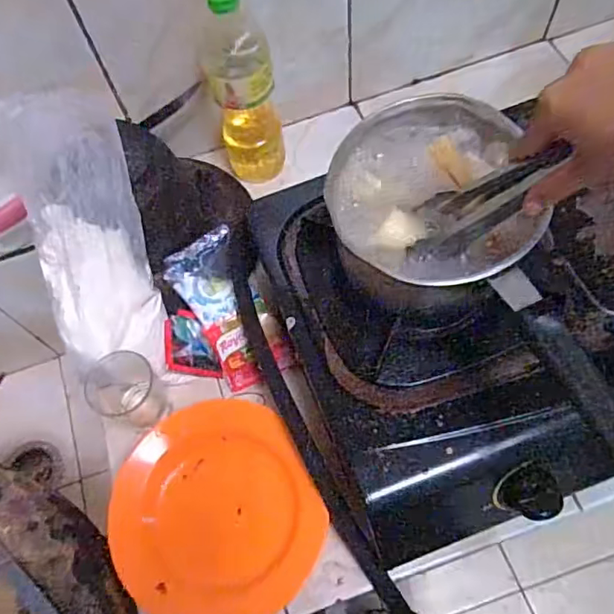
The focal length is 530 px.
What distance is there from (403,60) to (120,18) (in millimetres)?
377

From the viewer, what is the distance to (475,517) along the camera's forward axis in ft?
1.50

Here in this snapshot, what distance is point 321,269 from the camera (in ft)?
1.65

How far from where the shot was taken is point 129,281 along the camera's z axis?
53.3 cm

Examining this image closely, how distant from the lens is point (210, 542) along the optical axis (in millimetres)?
510

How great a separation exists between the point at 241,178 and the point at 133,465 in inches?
15.00

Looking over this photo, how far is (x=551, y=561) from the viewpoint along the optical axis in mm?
1143

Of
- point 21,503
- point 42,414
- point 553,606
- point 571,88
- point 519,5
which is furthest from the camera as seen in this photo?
point 553,606

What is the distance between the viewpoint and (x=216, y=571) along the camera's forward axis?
19.59 inches

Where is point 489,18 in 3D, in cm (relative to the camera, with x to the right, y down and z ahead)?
(24.4, -38.7, 75.2)

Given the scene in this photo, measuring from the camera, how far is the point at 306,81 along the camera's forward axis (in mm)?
716

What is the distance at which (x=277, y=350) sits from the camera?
54.1 cm

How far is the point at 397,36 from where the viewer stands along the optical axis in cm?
73.6

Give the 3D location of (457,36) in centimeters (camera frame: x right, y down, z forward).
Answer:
(20.3, -36.7, 75.7)

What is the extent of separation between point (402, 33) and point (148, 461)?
2.062 ft

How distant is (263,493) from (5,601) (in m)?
0.25

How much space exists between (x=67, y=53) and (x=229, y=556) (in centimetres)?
55.7

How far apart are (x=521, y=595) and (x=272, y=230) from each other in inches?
40.33

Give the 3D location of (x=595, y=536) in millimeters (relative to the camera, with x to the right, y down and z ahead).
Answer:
(630, 503, 1157)

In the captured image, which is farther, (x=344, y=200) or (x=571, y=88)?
(x=344, y=200)

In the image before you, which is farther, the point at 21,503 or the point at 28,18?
the point at 28,18

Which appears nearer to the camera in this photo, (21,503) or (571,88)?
(571,88)

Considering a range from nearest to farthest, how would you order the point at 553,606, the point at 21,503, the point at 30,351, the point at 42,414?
the point at 21,503
the point at 42,414
the point at 30,351
the point at 553,606
